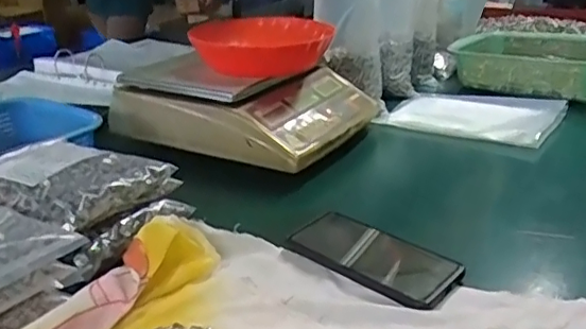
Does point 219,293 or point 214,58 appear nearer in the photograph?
point 219,293

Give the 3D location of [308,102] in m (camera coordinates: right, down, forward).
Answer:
(0.022, -0.088, 0.859)

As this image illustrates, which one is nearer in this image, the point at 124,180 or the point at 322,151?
the point at 124,180

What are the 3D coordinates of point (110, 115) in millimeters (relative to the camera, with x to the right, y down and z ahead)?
(-266, -72, 881)

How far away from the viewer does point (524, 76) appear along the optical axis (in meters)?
1.041

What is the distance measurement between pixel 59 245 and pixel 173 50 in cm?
93.8

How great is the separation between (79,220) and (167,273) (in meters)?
0.094

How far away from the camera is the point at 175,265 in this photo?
21.91 inches

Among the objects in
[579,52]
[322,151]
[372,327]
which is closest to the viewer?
[372,327]

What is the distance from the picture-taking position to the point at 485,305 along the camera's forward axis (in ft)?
1.662

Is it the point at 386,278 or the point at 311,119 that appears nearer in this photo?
the point at 386,278

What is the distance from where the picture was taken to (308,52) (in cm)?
80.9

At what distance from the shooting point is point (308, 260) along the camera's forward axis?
1.907ft

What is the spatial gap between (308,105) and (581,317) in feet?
1.550

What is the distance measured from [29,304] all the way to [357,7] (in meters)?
0.742

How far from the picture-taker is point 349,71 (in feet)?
3.153

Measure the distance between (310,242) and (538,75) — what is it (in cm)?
63.1

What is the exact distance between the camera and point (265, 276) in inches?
22.57

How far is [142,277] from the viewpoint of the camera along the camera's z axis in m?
0.513

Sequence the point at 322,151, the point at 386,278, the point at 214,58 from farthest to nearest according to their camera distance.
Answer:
the point at 214,58 > the point at 322,151 > the point at 386,278

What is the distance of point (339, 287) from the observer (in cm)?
54.7

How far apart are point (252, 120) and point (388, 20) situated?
1.384 ft

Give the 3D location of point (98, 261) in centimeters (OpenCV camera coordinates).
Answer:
(-16.9, 8.4, 52.4)
